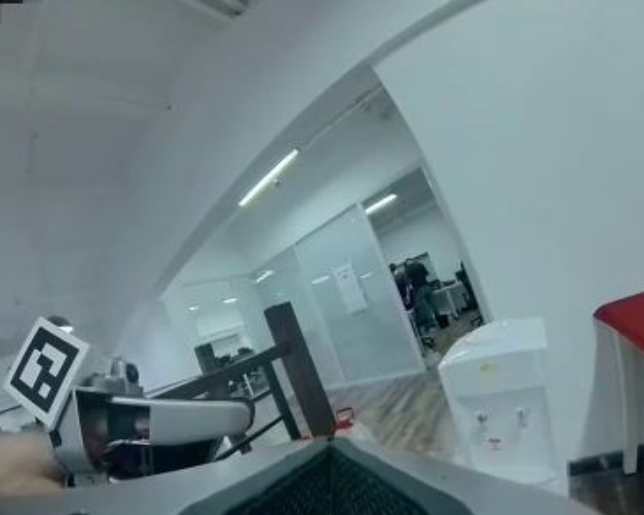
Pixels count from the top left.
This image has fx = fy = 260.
Input: Find the depth of point 377,181.
Output: Roughly 331 centimeters
Input: Identify whichever of point 358,296 and point 375,391 lies farther from the camera.
Output: Point 358,296
Input: Tell me how far into the scene point 556,454 sits, measured from the camera.
Output: Roughly 42 centimeters
Input: the depth at point 161,466?
Output: Roughly 16 centimeters
